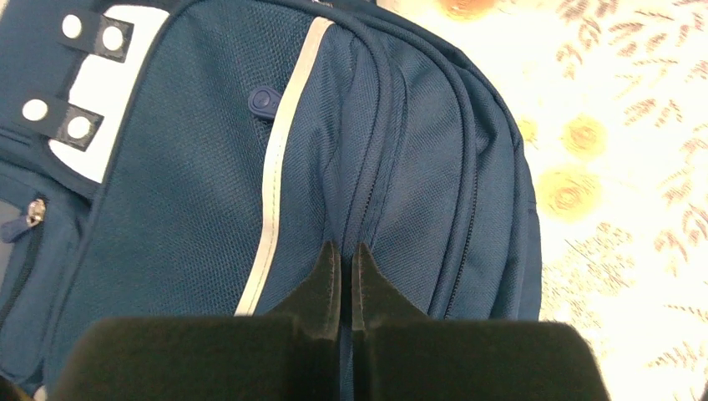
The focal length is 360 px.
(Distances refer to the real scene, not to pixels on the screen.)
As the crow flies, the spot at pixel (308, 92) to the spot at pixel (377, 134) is 3.9 centimeters.
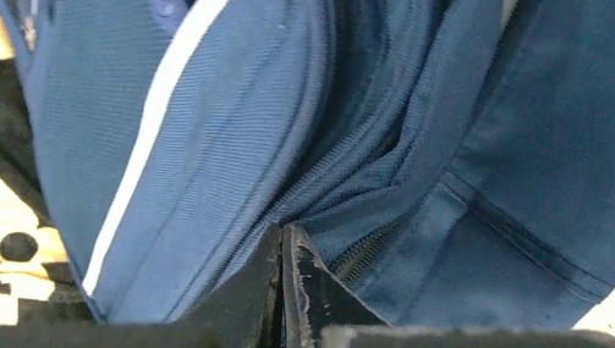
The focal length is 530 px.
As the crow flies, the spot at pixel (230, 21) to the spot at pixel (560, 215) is 12.5 centimeters.
